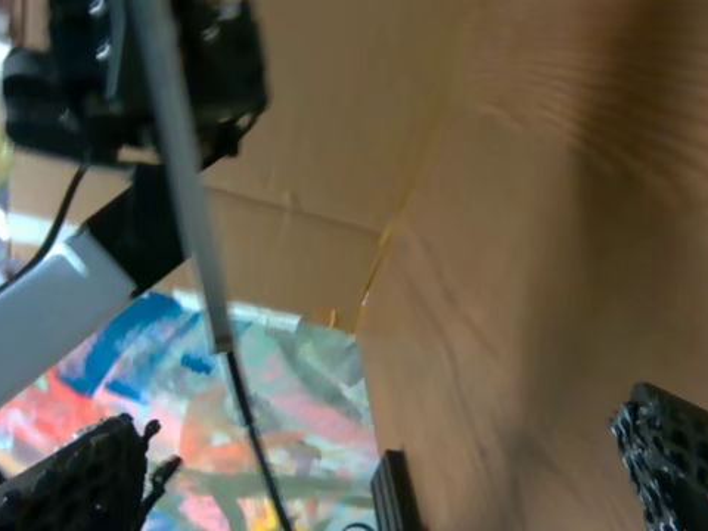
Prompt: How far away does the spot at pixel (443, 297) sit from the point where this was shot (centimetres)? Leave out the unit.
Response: 56.8

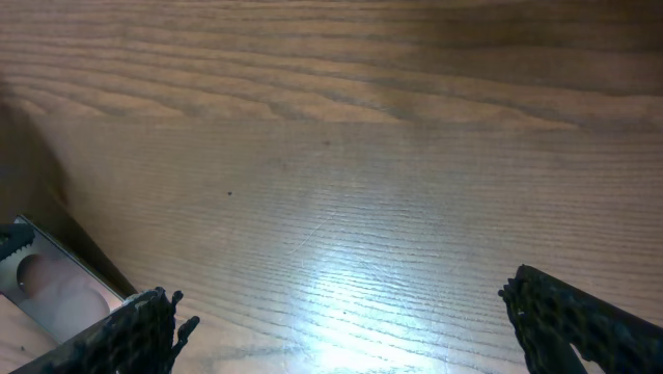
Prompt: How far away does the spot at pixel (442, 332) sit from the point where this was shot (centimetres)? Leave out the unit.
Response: 24.0

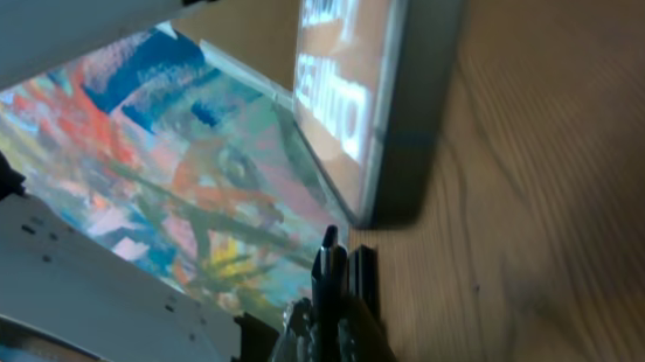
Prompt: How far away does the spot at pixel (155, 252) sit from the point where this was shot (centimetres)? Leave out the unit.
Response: 119.5

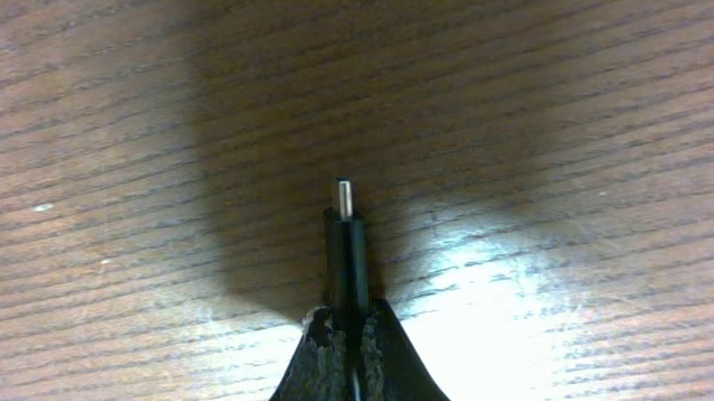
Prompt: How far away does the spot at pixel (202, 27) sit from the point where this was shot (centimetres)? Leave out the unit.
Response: 7.4

